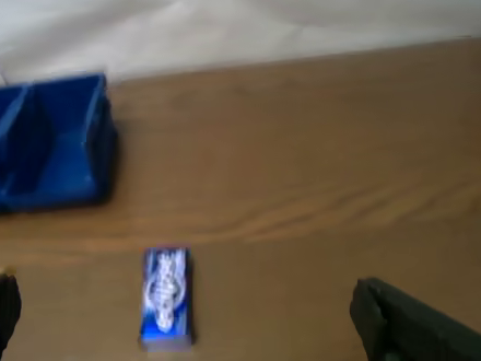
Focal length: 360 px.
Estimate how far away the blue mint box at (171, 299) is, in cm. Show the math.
Physical size ≈ 3.4 cm
Endpoints: (143, 299), (189, 299)
Apparent size = 189 - 143 = 46 px
Depth = focal length * physical size / apparent size = 360 * 3.4 / 46 = 26.6 cm
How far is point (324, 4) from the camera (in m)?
0.53
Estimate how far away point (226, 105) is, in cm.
51.0
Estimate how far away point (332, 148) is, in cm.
41.6
